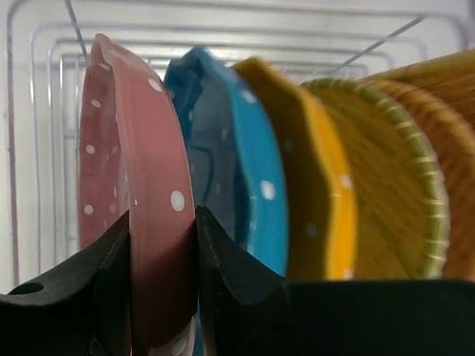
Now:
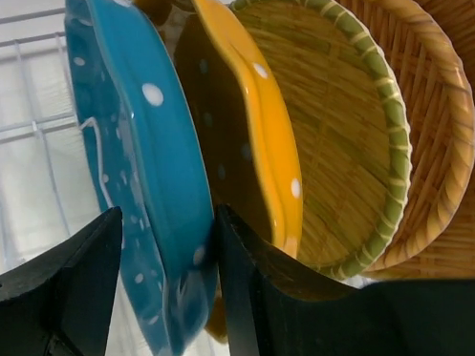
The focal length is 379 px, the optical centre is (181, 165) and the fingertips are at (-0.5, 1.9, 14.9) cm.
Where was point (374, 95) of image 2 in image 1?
[421, 207]
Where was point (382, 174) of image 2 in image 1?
[410, 267]
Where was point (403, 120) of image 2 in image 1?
[443, 236]
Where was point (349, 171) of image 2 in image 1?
[381, 253]
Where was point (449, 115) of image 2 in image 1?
out of view
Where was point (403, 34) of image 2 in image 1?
[458, 157]
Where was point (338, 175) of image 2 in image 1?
[373, 253]
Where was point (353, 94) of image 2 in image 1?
[403, 197]
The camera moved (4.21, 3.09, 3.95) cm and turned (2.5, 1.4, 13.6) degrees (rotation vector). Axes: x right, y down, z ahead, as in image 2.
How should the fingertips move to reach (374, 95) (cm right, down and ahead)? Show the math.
Match in image 1: (421, 207)
Lens distortion: small
Corrected for the turn = (421, 207) rotated by (-2.5, -1.4, -13.6) degrees = (414, 167)
Shift in y = 167 - 95 = 72 px
Pixels from centre = 167 - 165 = 2 px
Depth = (focal length * move down - pixels from centre * move ahead) / shift = (379 * 3.09 - 2 * 3.95) / 72 = (1171.11 - 7.9) / 72 = 1163.21 / 72 = 16.2 cm
Right of the camera = (x - centre x) * depth / focal length = (374 - 181) * 16.2 / 379 = 8.2 cm
Down from the camera = (y - centre y) * depth / focal length = (95 - 165) * 16.2 / 379 = -3.0 cm
From the fingertips = (right, down, depth) - fingertips = (8.2, -3.0, 16.2) - (-0.5, 1.9, 14.9) = (8.7, -4.9, 1.3) cm
Is that point where the fingertips would close? no
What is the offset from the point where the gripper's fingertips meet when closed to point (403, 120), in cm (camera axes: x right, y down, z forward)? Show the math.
Match in image 1: (443, 236)
Lens distortion: small
Corrected for the turn = (443, 236) rotated by (-2.5, -1.4, -13.6) degrees = (442, 190)
Shift in y = 190 - 120 = 70 px
Pixels from centre = 190 - 165 = 25 px
Depth = (focal length * move down - pixels from centre * move ahead) / shift = (379 * 3.09 - 25 * 3.95) / 70 = (1171.11 - 98.75) / 70 = 1072.36 / 70 = 15.3 cm
Right of the camera ≈ 9.1 cm
Down from the camera ≈ -1.9 cm
From the fingertips = (right, down, depth) - fingertips = (9.1, -1.9, 15.3) - (-0.5, 1.9, 14.9) = (9.6, -3.8, 0.4) cm
Is that point where the fingertips would close? no
